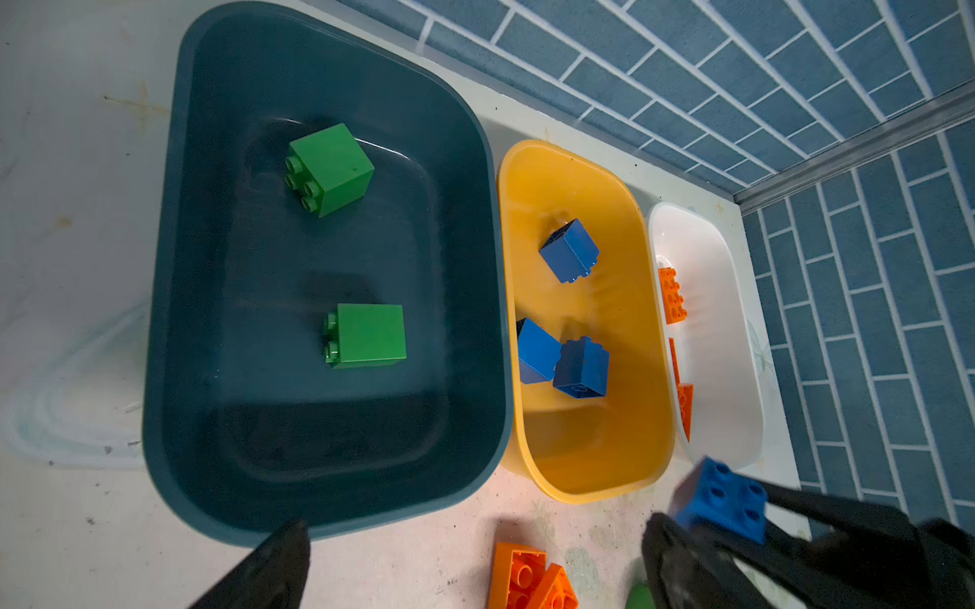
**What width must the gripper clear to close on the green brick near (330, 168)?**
Maybe 5.0cm.

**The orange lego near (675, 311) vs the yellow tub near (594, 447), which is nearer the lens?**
That would be the yellow tub.

